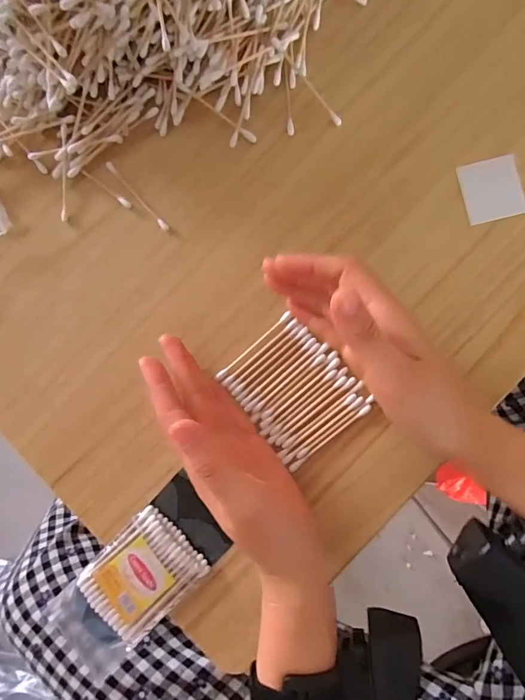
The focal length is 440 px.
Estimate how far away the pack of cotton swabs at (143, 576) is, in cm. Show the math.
Edges: (181, 531), (98, 615)
Real size ≈ 8.2 cm
Size in the image = √((181 − 98)² + (615 − 531)²) = 118 px
Depth = focal length × real size / size in the image = 440 × 8.2 / 118 = 30.6 cm
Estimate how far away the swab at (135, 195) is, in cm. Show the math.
Edges: (105, 162), (169, 232)
Real size ≈ 7.0 cm
Size in the image = √((169 − 105)² + (232 − 162)²) = 95 px
Depth = focal length × real size / size in the image = 440 × 7.0 / 95 = 32.4 cm
